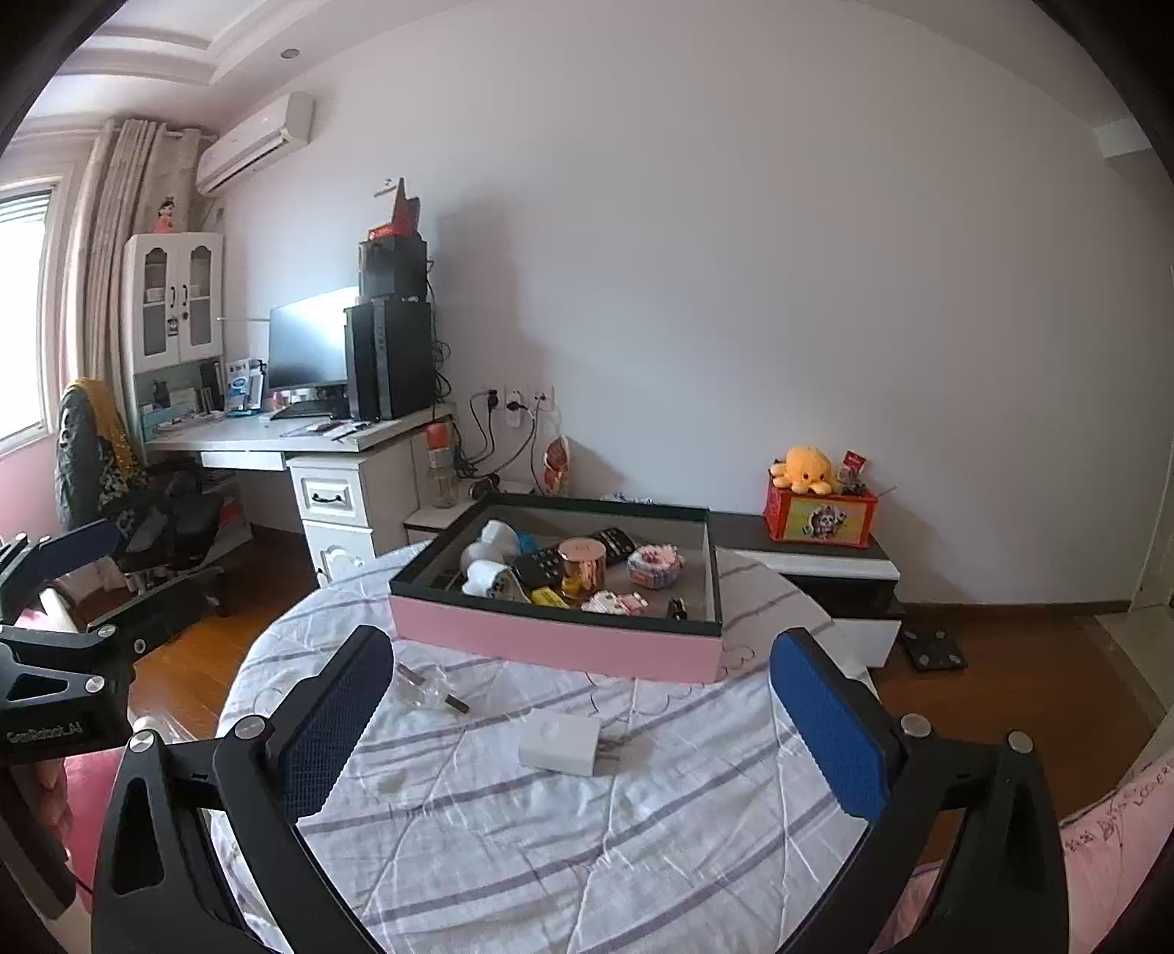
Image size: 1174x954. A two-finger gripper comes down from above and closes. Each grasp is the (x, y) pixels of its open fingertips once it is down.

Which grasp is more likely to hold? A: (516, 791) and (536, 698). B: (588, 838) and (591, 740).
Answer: A

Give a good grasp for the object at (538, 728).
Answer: [[548, 791], [564, 705]]

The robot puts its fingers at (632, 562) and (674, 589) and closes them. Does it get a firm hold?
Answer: Yes

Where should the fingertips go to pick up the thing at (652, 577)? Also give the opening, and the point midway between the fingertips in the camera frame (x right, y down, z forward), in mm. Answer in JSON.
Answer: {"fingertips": [[619, 572], [690, 578]], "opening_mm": 76, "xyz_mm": [81, 77, 469]}

